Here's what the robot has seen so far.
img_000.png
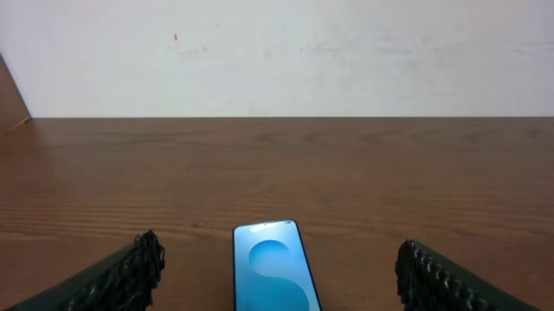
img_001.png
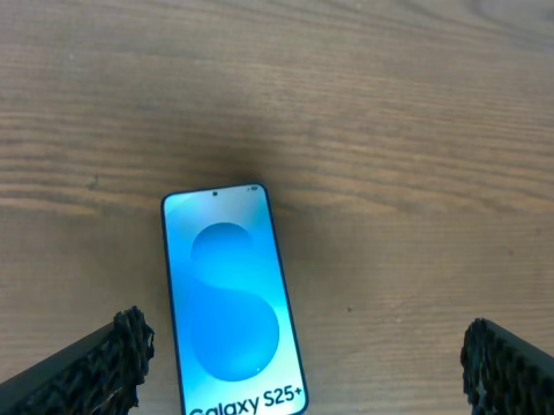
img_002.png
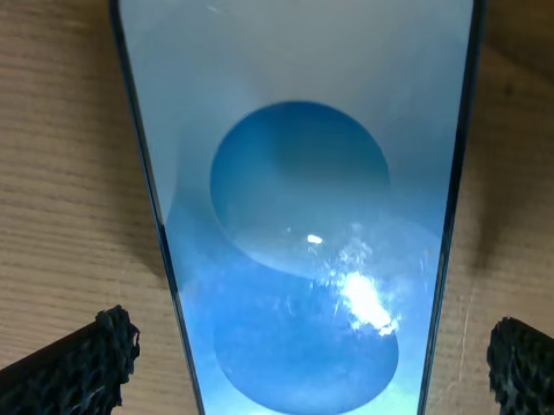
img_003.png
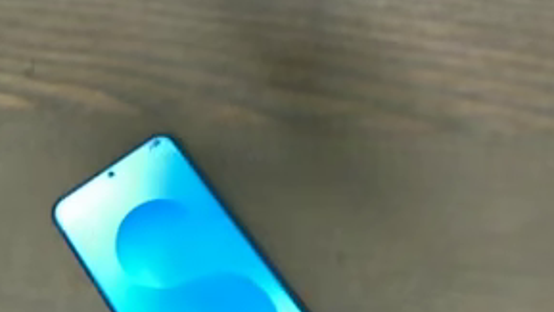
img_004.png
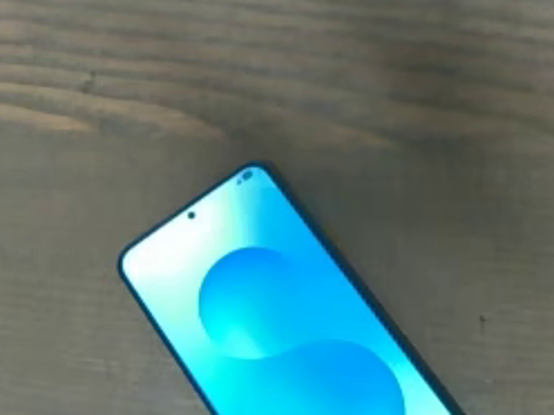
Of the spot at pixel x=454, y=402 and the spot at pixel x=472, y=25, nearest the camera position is the spot at pixel x=454, y=402.
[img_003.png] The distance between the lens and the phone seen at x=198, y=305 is 29.4 cm.
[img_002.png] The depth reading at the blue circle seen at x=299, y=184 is 8.9 cm.
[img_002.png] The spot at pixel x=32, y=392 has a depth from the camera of 7.0 cm.
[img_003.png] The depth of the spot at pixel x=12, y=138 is 32.9 cm.
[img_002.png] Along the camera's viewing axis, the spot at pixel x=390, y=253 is 9.4 cm out.
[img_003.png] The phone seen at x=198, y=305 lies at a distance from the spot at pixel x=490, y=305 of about 14.2 cm.
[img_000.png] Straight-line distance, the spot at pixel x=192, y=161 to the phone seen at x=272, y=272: 25.9 cm.
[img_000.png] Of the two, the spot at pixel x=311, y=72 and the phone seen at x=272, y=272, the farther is the spot at pixel x=311, y=72.
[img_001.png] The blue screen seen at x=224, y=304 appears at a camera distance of 24.5 cm.
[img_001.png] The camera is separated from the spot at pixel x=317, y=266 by 27.0 cm.
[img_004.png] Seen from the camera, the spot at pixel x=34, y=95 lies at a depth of 33.7 cm.
